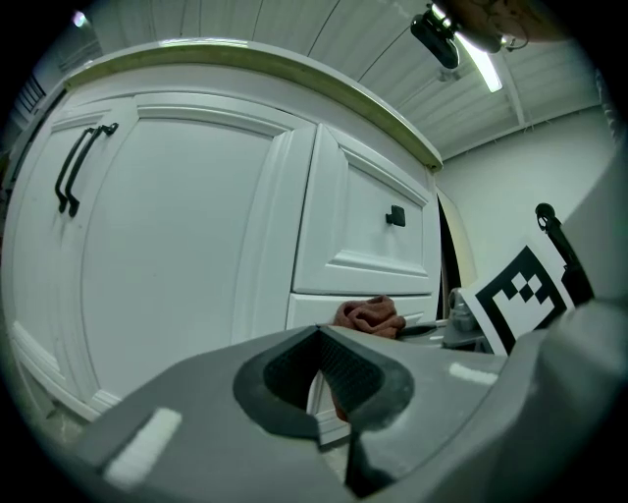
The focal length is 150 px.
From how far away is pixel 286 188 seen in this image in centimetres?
14.7

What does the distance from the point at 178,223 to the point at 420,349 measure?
0.673ft

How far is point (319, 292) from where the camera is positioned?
15.2 centimetres

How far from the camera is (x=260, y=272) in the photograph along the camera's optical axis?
13.2 cm

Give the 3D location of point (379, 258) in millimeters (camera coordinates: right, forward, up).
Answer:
(90, 196, -10)

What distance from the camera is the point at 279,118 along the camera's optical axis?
5.88 inches

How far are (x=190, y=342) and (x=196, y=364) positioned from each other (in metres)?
0.087

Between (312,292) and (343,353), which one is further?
(312,292)

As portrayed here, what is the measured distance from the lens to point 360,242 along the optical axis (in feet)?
0.609

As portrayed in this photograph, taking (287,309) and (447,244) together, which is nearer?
(287,309)

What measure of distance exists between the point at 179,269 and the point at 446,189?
3.208 metres

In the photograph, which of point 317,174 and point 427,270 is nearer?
point 317,174

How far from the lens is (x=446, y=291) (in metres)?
1.319

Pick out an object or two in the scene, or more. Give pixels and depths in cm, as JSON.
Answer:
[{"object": "cloth", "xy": [371, 316], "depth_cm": 13.4}]

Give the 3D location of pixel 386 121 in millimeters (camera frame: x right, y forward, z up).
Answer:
(142, 220, 259)

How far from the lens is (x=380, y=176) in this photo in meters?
0.207

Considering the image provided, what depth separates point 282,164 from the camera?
0.148m

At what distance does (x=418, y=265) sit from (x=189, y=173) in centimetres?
35.7
